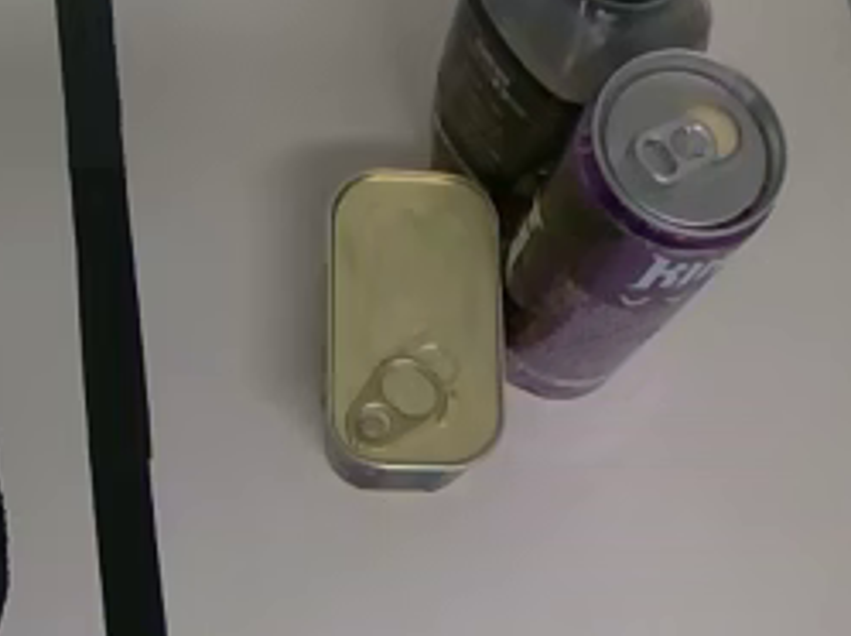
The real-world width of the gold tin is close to five centimetres.
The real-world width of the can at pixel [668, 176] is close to five centimetres.
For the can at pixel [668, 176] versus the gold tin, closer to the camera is the can.
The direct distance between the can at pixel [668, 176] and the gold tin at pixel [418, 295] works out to eleven centimetres.
